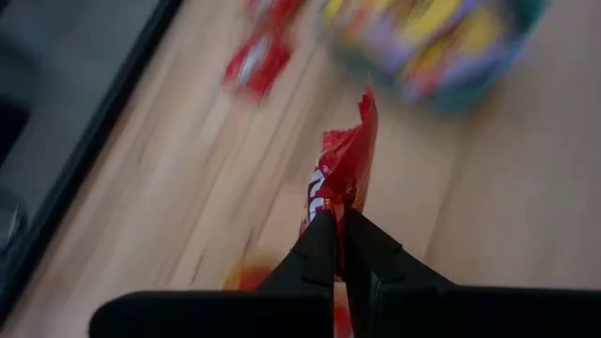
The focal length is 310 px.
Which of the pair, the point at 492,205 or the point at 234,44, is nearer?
the point at 492,205

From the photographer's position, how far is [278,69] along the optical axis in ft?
1.07

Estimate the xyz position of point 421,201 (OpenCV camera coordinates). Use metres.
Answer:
(0.095, 0.024, 0.243)

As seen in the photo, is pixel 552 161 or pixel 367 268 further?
pixel 552 161

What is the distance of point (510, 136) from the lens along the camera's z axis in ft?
0.78

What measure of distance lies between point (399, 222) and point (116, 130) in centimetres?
35.2

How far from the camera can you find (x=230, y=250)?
28.0cm

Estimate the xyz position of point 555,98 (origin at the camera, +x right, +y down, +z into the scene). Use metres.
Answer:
(0.200, -0.058, 0.237)

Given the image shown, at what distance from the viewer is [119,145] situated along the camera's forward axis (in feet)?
1.21

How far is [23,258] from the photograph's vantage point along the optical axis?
336 millimetres

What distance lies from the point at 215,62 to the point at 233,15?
7.0cm

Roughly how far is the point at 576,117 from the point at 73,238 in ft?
1.63

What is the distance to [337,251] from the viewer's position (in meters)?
0.09

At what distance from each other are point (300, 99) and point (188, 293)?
0.29m

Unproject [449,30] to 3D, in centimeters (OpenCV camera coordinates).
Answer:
(11.0, -10.6, 22.7)

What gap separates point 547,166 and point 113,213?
0.41 m

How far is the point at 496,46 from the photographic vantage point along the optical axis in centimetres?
21.6

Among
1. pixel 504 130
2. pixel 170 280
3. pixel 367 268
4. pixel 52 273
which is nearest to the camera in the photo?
pixel 367 268

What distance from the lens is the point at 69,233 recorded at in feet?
1.14

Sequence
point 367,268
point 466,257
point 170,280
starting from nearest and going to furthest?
point 367,268
point 466,257
point 170,280

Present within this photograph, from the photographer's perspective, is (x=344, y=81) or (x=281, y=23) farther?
(x=281, y=23)

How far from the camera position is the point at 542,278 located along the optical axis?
0.20 meters

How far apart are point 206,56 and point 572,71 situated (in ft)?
1.20
